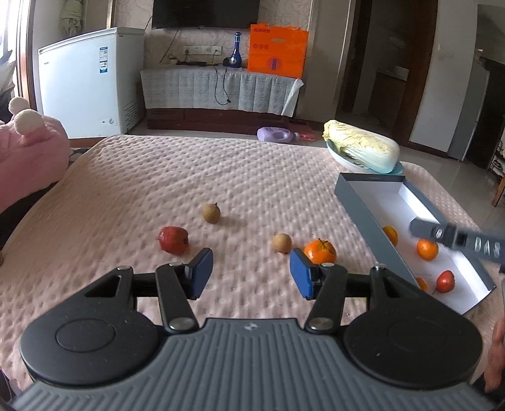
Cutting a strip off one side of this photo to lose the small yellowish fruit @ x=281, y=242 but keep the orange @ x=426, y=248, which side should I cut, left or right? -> left
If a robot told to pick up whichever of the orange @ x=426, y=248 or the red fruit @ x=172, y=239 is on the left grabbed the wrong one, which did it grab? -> the orange
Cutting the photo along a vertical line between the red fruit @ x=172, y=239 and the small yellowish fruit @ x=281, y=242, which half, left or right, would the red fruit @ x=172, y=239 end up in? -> left
